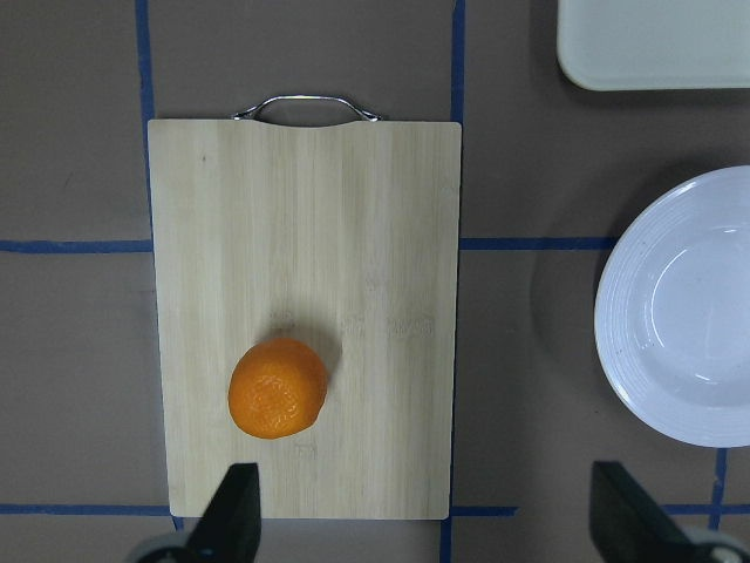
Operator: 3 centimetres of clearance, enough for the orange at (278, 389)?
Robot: no
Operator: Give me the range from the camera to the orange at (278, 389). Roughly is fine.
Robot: about 38 centimetres
